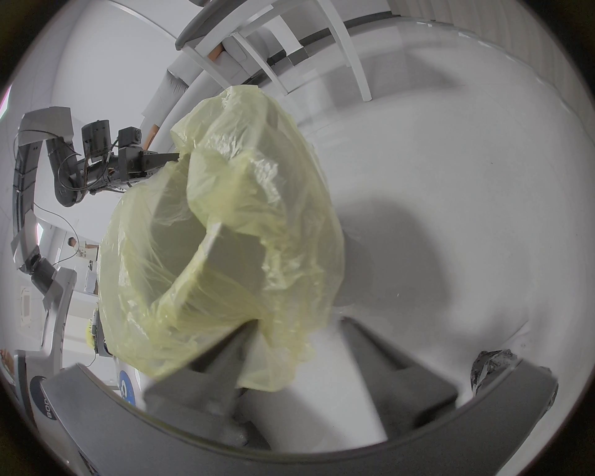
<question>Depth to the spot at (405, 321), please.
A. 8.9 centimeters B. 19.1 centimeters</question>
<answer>B. 19.1 centimeters</answer>
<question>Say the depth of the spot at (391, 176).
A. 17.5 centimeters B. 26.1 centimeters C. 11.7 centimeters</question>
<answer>B. 26.1 centimeters</answer>
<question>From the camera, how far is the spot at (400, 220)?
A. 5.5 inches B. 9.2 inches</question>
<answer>B. 9.2 inches</answer>
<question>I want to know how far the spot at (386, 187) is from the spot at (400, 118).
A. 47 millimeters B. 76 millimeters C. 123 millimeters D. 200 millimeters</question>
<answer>D. 200 millimeters</answer>
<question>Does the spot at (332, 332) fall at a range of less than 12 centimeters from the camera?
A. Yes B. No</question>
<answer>B. No</answer>
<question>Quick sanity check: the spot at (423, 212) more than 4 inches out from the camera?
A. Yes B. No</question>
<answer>A. Yes</answer>
